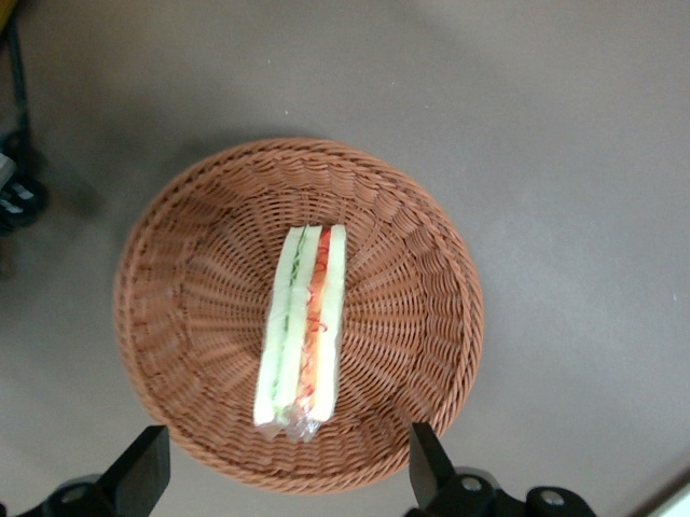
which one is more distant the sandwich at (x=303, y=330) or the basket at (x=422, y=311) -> basket
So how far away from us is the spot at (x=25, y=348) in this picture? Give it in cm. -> 40.1
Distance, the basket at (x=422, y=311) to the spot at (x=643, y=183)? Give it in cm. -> 21.1
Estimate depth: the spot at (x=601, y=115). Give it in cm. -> 33.5
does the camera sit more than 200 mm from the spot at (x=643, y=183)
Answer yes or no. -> yes
